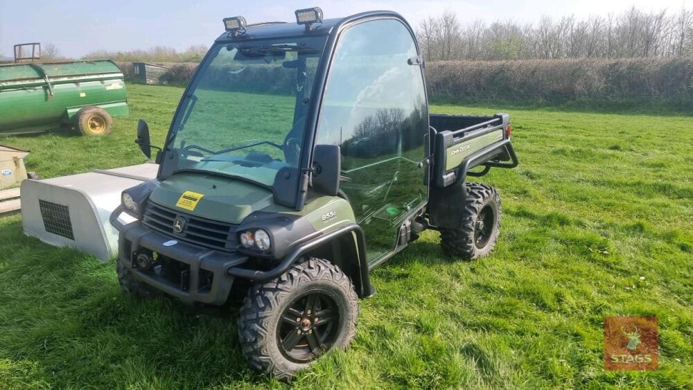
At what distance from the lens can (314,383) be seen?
2650 millimetres

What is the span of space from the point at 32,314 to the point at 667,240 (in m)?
5.91

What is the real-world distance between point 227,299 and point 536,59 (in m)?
23.7

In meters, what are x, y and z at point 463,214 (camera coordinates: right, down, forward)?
(1.07, 0.18, 4.27)

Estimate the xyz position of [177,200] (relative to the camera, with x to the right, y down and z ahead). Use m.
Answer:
(-1.00, 0.03, 2.79)

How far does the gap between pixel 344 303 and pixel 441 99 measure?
2205 centimetres

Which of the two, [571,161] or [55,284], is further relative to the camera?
[571,161]

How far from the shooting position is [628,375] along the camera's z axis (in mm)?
2832

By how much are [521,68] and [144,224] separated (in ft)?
73.8

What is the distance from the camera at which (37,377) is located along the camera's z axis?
110 inches

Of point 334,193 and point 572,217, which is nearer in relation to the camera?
point 334,193

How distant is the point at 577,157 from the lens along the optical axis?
8.99m

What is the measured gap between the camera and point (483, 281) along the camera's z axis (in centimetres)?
403

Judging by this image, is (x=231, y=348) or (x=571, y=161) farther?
(x=571, y=161)

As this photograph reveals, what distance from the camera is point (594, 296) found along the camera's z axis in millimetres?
3779

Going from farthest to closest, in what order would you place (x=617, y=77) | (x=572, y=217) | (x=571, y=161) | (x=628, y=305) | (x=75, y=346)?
(x=617, y=77) > (x=571, y=161) > (x=572, y=217) > (x=628, y=305) > (x=75, y=346)

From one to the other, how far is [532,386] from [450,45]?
33.9 m

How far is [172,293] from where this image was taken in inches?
104

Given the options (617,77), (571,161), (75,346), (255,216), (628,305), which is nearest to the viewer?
(255,216)

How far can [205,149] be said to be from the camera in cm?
311

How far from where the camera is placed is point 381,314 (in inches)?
138

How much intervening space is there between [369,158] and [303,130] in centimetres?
64

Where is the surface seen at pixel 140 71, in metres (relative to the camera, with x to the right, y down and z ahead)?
(-13.76, -8.28, 31.39)
